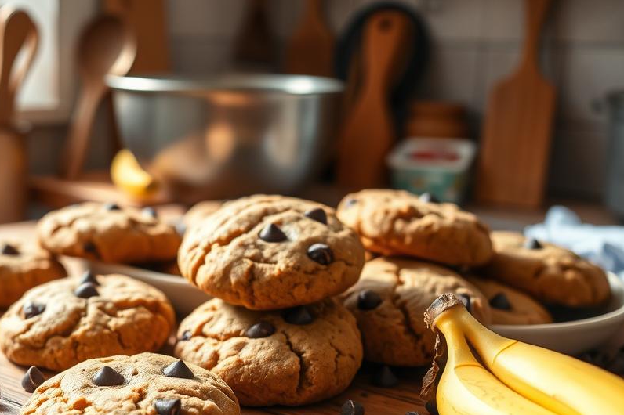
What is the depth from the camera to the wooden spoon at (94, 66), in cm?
124.3
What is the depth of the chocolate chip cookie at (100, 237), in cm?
71.7
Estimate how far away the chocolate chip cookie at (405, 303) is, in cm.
63.3
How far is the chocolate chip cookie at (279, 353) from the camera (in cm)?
60.4
